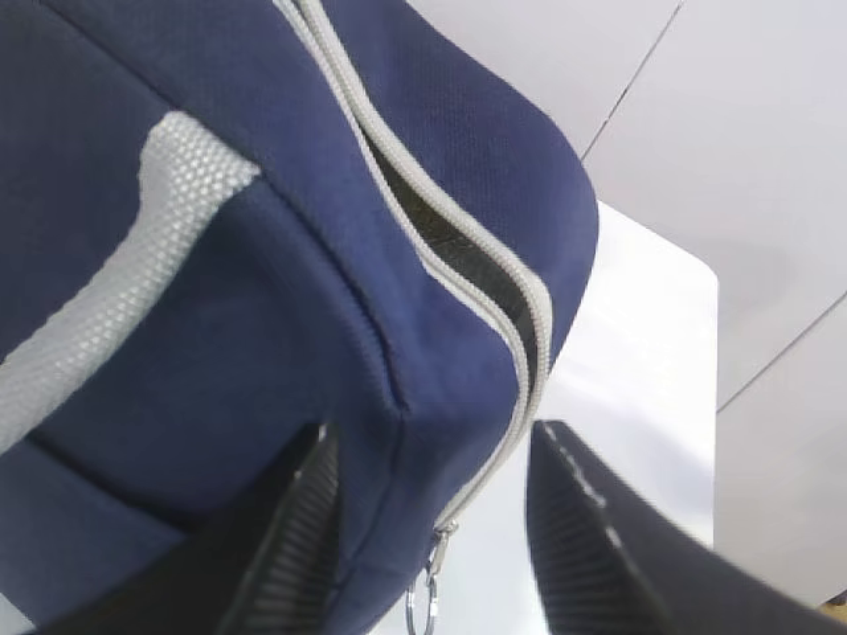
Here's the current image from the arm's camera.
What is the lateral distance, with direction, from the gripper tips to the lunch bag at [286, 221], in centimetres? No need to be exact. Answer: Left 3 centimetres.
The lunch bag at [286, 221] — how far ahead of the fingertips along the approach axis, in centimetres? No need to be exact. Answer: About 2 centimetres.
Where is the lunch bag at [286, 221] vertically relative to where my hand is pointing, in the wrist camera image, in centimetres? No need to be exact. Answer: Up 4 centimetres.
